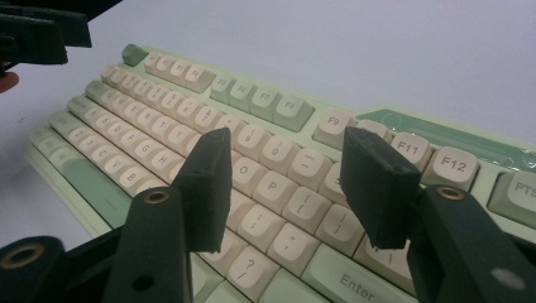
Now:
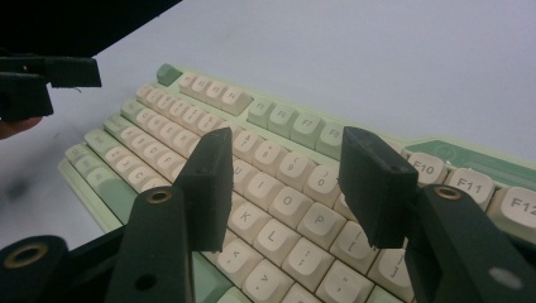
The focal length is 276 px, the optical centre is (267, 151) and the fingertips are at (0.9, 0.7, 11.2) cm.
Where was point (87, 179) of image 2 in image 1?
[50, 160]
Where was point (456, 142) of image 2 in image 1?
[402, 110]
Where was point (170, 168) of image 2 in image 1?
[132, 145]
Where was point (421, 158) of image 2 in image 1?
[367, 125]
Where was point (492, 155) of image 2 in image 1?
[433, 121]
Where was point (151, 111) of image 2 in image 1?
[115, 91]
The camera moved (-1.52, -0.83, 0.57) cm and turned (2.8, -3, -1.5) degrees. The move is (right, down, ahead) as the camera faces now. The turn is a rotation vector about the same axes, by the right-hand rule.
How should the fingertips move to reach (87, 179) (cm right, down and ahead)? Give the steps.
In image 1: (50, 160)
Lens distortion: small, but there's too little parallax to triangulate reliably
Depth ≈ 19.7 cm
Right of the camera ≈ -13.0 cm
Down from the camera ≈ 2.1 cm
From the fingertips = (right, down, depth) - fingertips = (-13.0, 2.1, 19.7) - (0.9, 0.7, 11.2) = (-13.9, 1.4, 8.5) cm
Is that point where the fingertips would close? no
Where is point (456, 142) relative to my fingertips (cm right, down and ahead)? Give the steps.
In image 1: (402, 110)
Lens distortion: small
With the camera's turn undone = (402, 110) rotated by (-2.8, 3, 1.5) degrees = (420, 127)
Parallax in x = 420 - 456 = -36 px
Pixels from centre = 420 - 267 = 153 px
Depth = (focal length * move right - pixels from centre * move ahead) / parallax = (276 * (-1.52) - 153 * 0.57) / (-36) = (-419.52 - 87.21) / (-36) = -506.73 / (-36) = 14.1 cm
Right of the camera ≈ 9.8 cm
Down from the camera ≈ -0.5 cm
From the fingertips = (right, down, depth) - fingertips = (9.8, -0.5, 14.1) - (0.9, 0.7, 11.2) = (8.9, -1.2, 2.9) cm
Is that point where the fingertips would close? no
